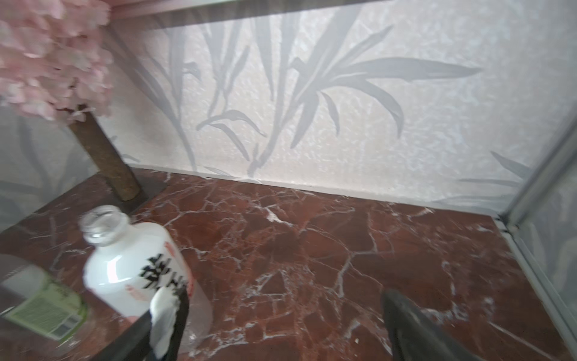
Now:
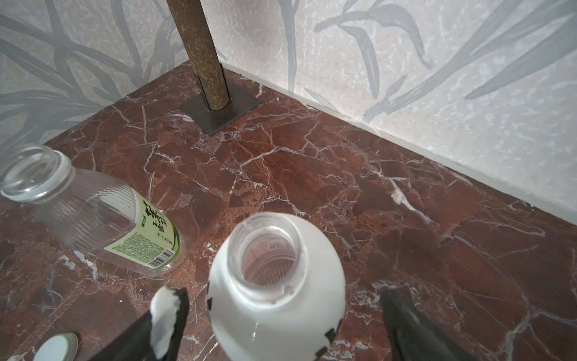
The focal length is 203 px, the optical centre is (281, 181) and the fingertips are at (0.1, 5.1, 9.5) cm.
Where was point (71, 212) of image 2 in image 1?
out of view
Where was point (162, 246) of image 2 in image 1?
[66, 310]
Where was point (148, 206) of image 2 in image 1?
[51, 278]
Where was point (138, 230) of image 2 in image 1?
[40, 294]
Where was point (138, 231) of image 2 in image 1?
[40, 295]
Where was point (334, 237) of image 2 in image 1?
[228, 259]
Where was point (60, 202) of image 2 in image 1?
out of view
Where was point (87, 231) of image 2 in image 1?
out of view
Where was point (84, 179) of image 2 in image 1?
out of view
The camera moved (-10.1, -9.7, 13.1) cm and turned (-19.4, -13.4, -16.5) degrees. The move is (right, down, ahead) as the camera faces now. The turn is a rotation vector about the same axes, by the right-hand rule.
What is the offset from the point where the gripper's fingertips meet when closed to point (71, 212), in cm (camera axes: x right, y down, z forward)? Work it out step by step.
Match in image 1: out of view, so can't triangulate
Estimated depth: about 16.3 cm
Right of the camera: about -16.9 cm
Down from the camera: about 2.3 cm
From the fingertips = (right, down, depth) - fingertips = (-16.9, 2.3, 16.3) - (0.1, 5.1, 9.5) = (-17.0, -2.8, 6.8) cm
Is that point where the fingertips would close? no
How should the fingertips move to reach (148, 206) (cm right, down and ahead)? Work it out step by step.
Match in image 1: (51, 278)
Lens distortion: small, but non-square pixels can throw off triangulation
Estimated depth: about 23.5 cm
Right of the camera: about -15.5 cm
Down from the camera: about 2.7 cm
From the fingertips = (right, down, depth) - fingertips = (-15.5, 2.7, 23.5) - (0.1, 5.1, 9.5) = (-15.6, -2.4, 14.0) cm
Is that point where the fingertips would close? no
